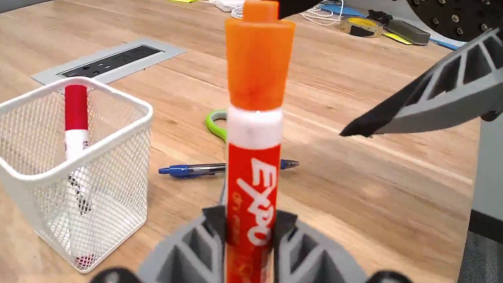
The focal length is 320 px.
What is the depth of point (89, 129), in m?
0.264
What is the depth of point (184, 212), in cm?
28.5
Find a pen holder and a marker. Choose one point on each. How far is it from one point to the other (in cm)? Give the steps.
Pen holder: at (82, 205), depth ≈ 18.9 cm
Marker: at (259, 40), depth ≈ 8.0 cm
Offset across the image ≈ 12.6 cm
Depth offset = 18.9 − 8.0 = 10.9 cm
Total distance = √(offset across the image² + depth offset²) = √(12.6² + 10.9²) = 16.7 cm
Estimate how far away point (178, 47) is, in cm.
62.6
